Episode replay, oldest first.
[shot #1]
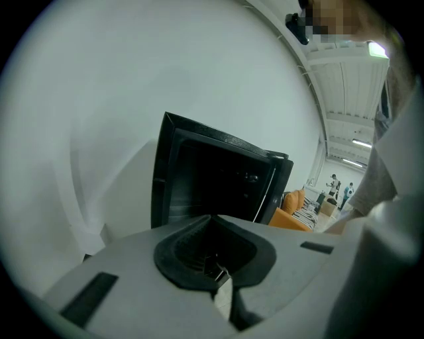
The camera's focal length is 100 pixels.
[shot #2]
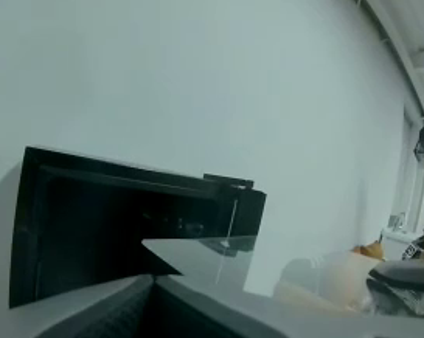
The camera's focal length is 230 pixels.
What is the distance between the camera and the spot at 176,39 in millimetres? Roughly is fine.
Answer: 789
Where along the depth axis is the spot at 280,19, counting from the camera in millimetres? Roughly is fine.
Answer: 1148
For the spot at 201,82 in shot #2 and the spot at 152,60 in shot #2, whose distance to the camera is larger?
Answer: spot at 201,82 in shot #2
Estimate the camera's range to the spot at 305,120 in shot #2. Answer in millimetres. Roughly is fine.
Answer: 1296
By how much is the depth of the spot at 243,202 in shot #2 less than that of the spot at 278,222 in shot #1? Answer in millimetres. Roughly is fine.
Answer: 546
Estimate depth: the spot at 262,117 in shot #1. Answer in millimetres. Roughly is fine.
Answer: 765
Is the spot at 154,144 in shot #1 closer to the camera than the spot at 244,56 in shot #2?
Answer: yes
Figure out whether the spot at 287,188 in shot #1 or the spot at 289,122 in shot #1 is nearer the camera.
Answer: spot at 289,122 in shot #1
